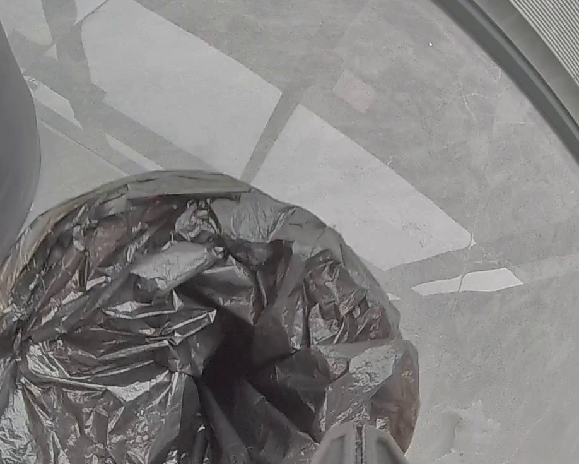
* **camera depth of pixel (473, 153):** 0.673 meters
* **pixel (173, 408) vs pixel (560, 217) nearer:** Pixel (173, 408)
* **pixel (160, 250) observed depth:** 0.159 meters
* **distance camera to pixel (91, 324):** 0.147 meters
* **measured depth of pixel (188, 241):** 0.167 meters
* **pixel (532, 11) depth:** 0.707 meters
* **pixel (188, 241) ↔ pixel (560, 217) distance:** 1.051 meters
